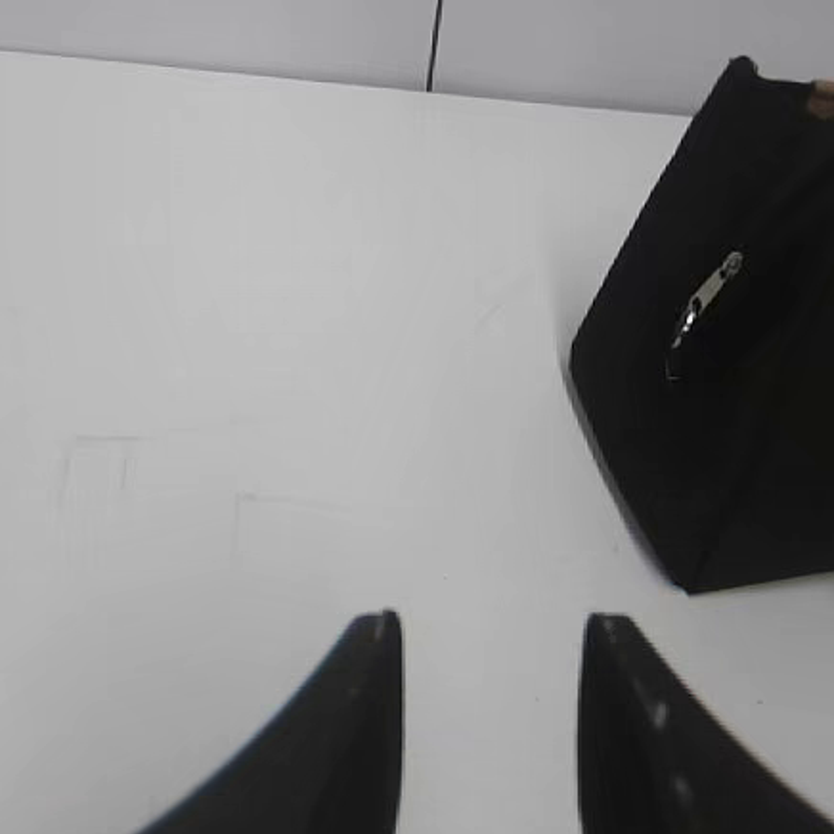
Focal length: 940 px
In the direction the gripper is pointing, how far off is the black bag near (781, 383)?
A: 39.4 inches
B: 9.3 inches
C: 19.1 inches
D: 81.3 inches
-> B: 9.3 inches
does the gripper need to shift left to line up with the black bag near (781, 383)
A: No
B: Yes
-> A: No
